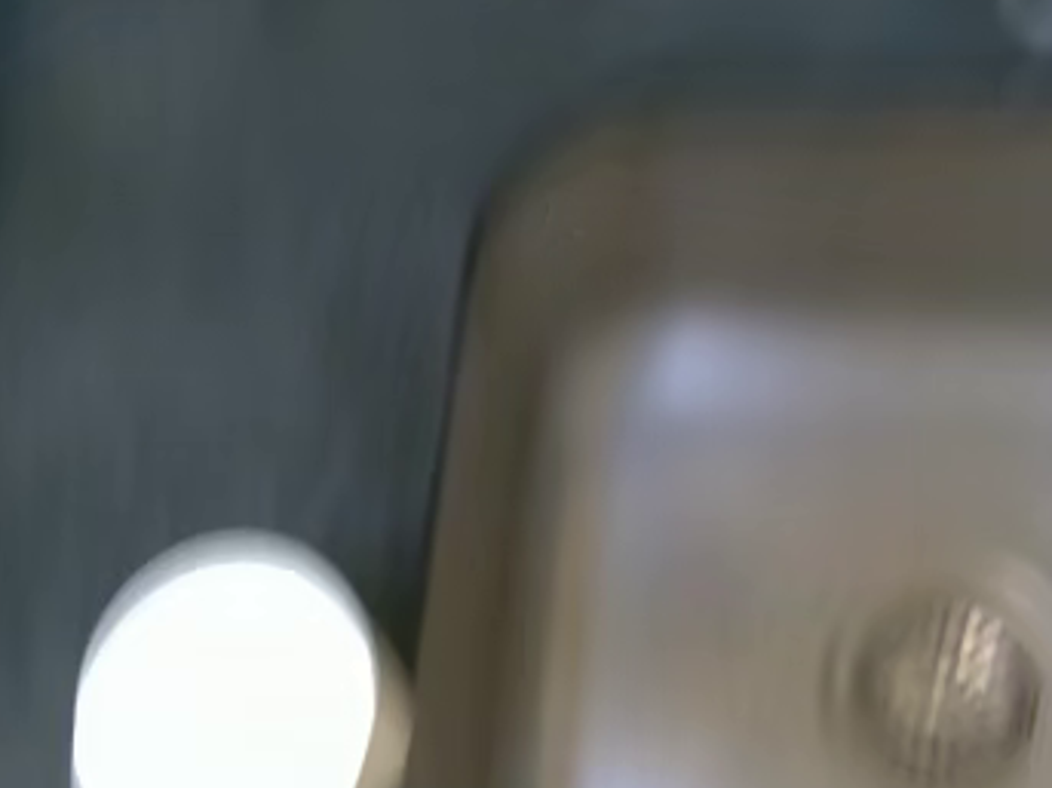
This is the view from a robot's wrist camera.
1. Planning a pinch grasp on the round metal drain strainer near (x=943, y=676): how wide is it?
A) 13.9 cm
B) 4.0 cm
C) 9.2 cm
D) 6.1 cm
D
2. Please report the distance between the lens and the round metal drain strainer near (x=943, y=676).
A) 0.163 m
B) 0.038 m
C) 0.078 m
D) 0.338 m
D
